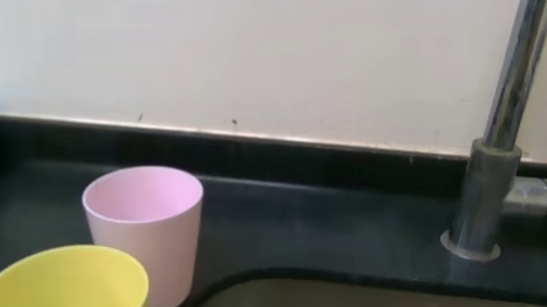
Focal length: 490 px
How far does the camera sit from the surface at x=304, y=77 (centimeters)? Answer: 47.1 centimeters
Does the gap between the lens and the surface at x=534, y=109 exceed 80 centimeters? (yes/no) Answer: no
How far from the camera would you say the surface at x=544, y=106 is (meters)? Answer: 0.459 meters
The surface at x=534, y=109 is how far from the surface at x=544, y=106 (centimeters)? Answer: 0.9 centimeters
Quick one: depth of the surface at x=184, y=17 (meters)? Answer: 0.462 meters
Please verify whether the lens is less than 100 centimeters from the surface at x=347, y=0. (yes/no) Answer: yes
